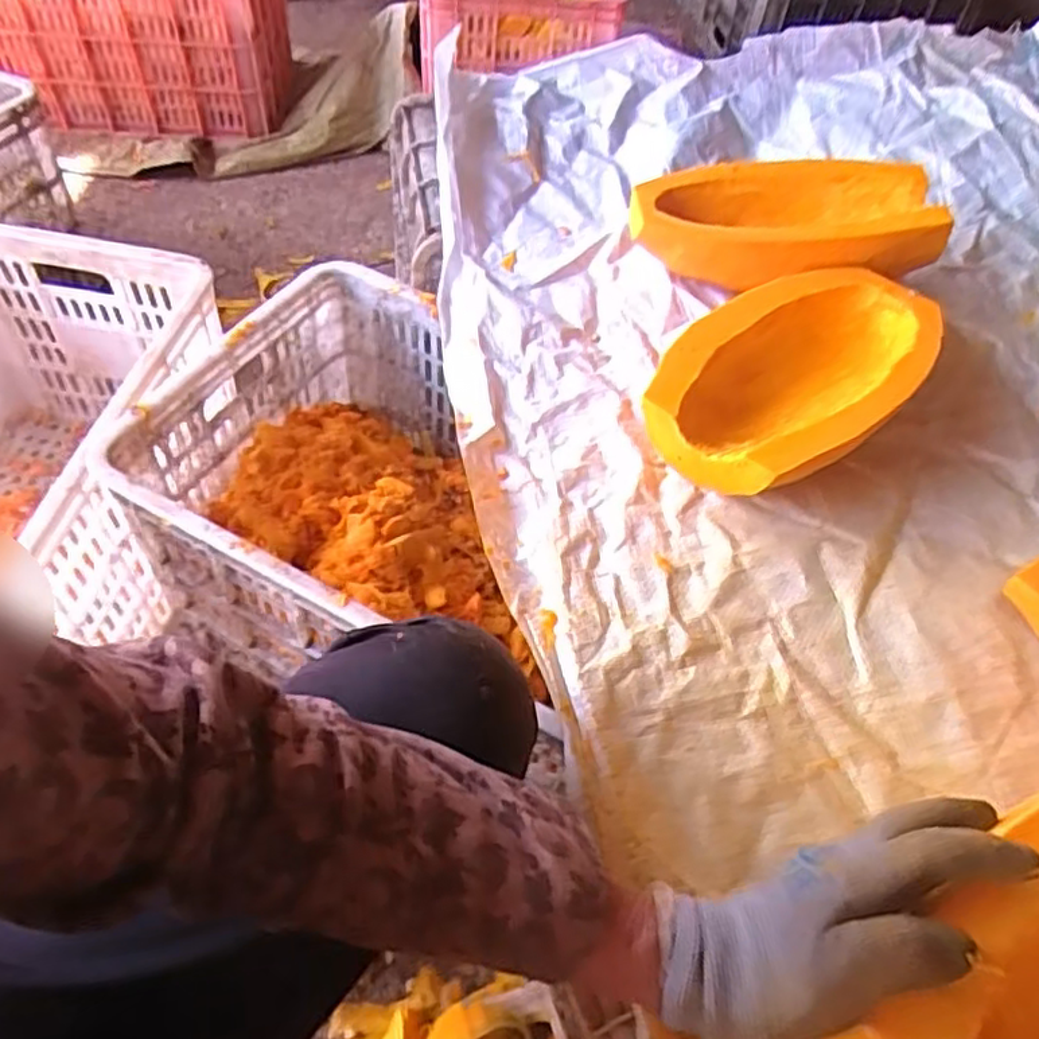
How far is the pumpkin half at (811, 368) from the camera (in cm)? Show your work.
Endpoints: (664, 461), (933, 300)
Real size ≈ 24.1 cm
Size in the image = √((933 − 664)² + (461 − 300)²) = 313 px
Focal length ≈ 810 px
Depth = focal length × real size ÷ size in the image = 810 × 24.1 ÷ 313 = 62.4 cm
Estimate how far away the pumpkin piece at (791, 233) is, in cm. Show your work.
Endpoints: (630, 235), (952, 217)
Real size ≈ 28.7 cm
Size in the image = √((952 − 630)² + (235 − 217)²) = 323 px
Depth = focal length × real size ÷ size in the image = 810 × 28.7 ÷ 323 = 72.0 cm
